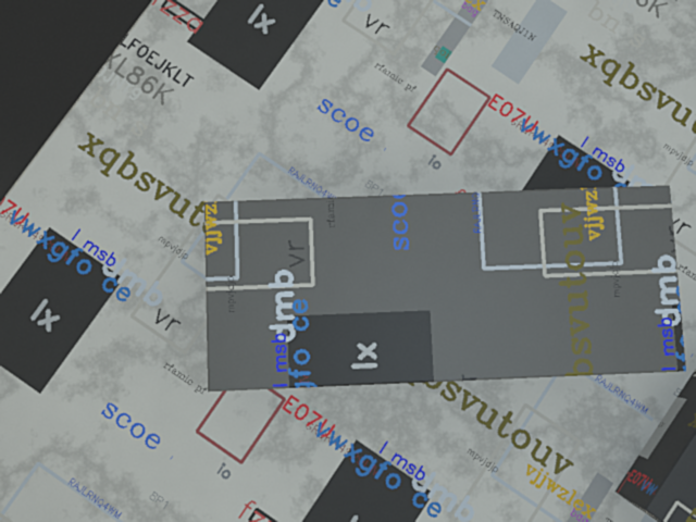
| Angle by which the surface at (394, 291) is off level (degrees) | 0° |
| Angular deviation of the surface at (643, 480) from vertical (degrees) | 0° |
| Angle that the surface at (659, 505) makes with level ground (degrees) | 0° |
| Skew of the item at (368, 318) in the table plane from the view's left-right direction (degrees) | 2° |
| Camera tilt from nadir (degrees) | 6° |
